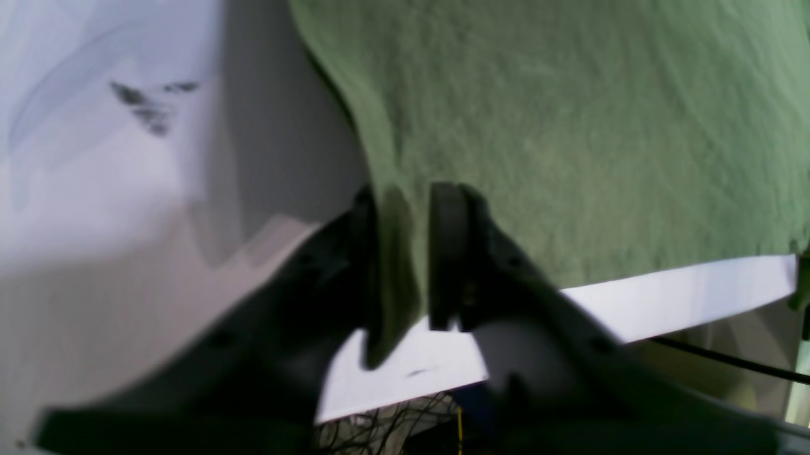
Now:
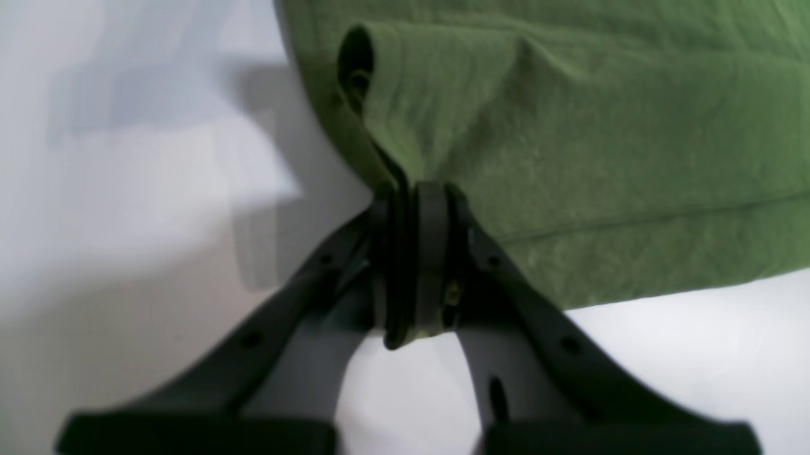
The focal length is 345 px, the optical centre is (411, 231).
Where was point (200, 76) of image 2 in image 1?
out of view
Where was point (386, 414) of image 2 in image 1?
out of view
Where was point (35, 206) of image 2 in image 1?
out of view
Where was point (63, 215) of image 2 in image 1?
out of view
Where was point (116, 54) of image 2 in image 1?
out of view
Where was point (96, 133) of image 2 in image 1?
out of view
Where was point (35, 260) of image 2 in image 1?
out of view
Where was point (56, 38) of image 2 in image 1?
out of view
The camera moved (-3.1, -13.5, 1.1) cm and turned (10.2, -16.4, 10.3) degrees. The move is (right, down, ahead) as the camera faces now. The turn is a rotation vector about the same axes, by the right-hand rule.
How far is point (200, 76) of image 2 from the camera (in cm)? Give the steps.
Same point in image 1: out of view, so can't triangulate
Depth: about 11.6 cm
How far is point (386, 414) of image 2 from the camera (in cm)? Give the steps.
Same point in image 1: out of view, so can't triangulate
Depth: about 10.8 cm
